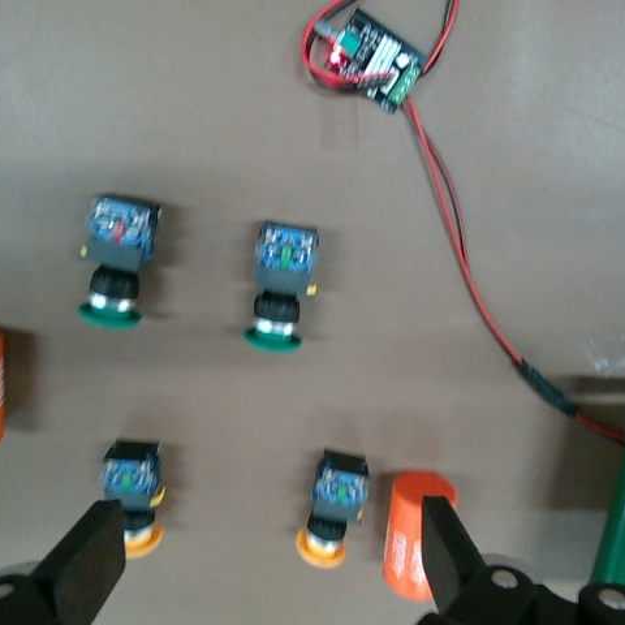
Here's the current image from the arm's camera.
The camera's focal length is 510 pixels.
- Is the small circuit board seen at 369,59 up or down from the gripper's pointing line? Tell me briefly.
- It's up in the gripper's frame.
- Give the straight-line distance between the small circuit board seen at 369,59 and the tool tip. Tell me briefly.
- approx 9.5 inches
